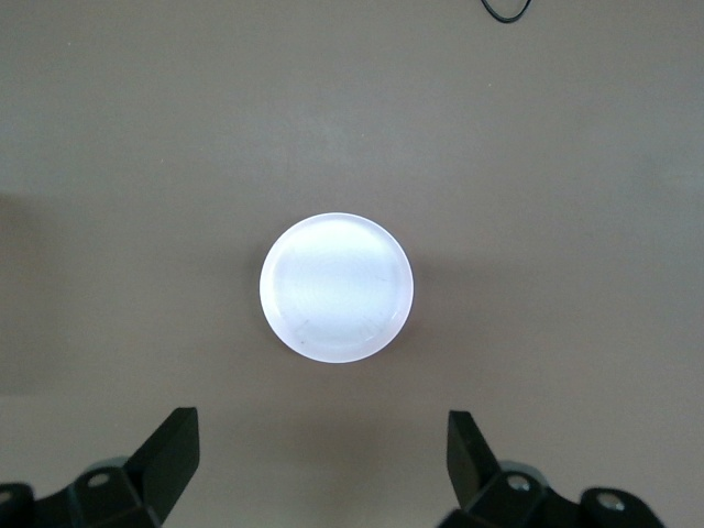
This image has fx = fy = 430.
Tell me how wide the white plate is. (Unit: centimetres) Digits only.
18.5
How far is the white plate from where the picture was taken? (Unit: centimetres) Digits only.
52.6
